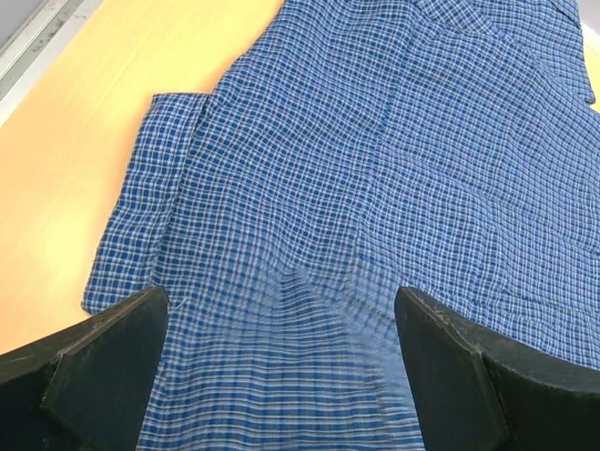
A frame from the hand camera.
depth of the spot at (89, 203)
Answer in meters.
About 0.297 meters
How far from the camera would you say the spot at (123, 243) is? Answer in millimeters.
About 290 millimeters
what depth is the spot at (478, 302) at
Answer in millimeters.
About 374 millimeters
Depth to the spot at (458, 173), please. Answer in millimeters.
About 408 millimeters
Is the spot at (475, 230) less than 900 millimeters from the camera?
Yes
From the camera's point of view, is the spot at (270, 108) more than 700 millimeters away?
No
